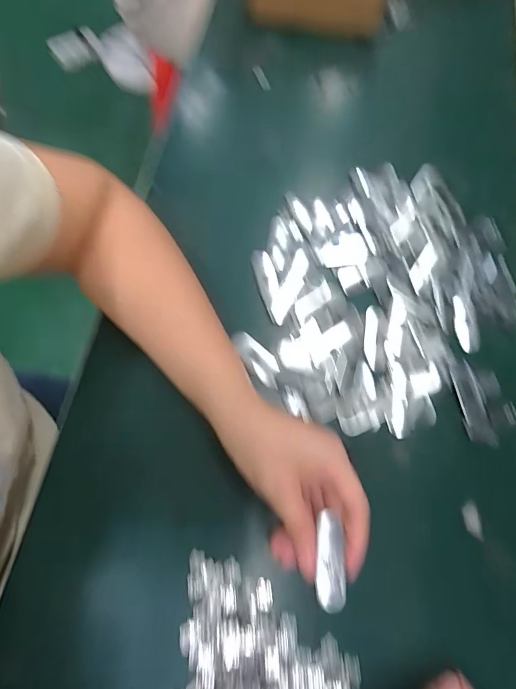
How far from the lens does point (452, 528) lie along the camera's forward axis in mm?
298

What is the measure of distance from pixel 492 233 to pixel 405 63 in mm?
406

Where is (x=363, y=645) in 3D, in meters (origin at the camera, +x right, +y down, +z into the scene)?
(0.076, 0.216, 0.272)

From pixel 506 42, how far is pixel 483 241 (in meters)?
0.398

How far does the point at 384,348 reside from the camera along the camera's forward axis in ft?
1.137

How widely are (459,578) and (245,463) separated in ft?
0.605

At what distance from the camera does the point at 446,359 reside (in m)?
0.346

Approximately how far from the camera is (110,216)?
12.66 inches

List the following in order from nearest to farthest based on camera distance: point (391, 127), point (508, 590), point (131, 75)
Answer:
point (508, 590) → point (391, 127) → point (131, 75)

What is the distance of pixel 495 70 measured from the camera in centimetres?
61.1

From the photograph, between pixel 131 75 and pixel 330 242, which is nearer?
pixel 330 242

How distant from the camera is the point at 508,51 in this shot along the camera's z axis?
588 millimetres

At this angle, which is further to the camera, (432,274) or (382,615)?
(432,274)

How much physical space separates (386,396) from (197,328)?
0.551ft

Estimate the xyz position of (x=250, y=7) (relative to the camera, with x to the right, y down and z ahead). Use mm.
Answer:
(-9, -425, 518)

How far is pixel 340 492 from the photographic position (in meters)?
0.256

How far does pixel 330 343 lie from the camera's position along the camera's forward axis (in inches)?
13.57

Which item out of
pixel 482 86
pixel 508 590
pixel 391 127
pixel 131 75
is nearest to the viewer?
pixel 508 590

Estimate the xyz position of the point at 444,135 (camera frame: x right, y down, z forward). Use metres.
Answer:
(0.324, -0.363, 0.701)

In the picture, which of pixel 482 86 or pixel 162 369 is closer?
pixel 162 369

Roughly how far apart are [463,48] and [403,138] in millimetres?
148

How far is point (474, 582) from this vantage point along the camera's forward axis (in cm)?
28.3

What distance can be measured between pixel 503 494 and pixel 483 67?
25.00 inches
